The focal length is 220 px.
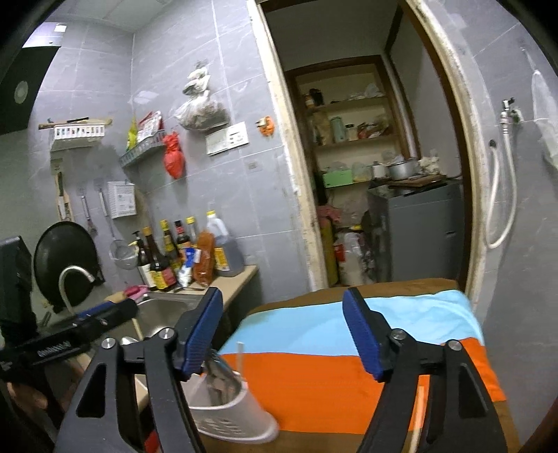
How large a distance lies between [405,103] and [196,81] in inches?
64.99

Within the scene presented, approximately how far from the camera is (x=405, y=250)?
102.6cm

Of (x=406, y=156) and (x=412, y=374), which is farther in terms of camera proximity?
(x=406, y=156)

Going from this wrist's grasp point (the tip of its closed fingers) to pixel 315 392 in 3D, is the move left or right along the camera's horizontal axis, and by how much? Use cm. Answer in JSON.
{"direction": "right", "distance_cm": 5.4}

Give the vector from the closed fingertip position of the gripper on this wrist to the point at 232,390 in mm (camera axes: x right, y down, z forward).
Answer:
(-55, 138, 62)

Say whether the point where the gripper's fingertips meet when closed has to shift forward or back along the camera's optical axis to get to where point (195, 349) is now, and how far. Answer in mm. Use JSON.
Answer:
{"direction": "back", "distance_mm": 56}

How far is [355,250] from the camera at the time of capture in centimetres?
163.1

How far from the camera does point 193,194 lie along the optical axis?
2.765ft

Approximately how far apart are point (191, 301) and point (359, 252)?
1.35 metres

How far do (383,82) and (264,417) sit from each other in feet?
7.34

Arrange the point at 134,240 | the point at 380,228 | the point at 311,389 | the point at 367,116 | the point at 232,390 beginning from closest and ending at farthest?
the point at 232,390 < the point at 311,389 < the point at 134,240 < the point at 380,228 < the point at 367,116

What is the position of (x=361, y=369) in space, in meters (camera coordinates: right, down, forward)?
(0.133, 0.222, 0.285)

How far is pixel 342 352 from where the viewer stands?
33.3 cm

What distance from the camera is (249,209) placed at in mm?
798

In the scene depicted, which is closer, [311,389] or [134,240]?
[311,389]

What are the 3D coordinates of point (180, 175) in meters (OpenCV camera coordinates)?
(-0.409, -0.242, 0.783)

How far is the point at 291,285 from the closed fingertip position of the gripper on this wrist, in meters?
0.74

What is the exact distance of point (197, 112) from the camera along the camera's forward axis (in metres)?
0.63

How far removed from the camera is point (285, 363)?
333 millimetres

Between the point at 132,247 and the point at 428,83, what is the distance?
1.89 meters

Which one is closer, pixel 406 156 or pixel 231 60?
pixel 231 60

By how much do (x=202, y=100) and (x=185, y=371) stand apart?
2.670 ft

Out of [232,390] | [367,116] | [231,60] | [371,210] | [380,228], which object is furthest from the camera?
[367,116]

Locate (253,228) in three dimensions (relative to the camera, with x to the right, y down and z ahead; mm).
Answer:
(-105, -24, 817)

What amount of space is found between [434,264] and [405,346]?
1280mm

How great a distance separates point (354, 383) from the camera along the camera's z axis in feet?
0.86

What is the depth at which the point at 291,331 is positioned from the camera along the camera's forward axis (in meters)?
0.41
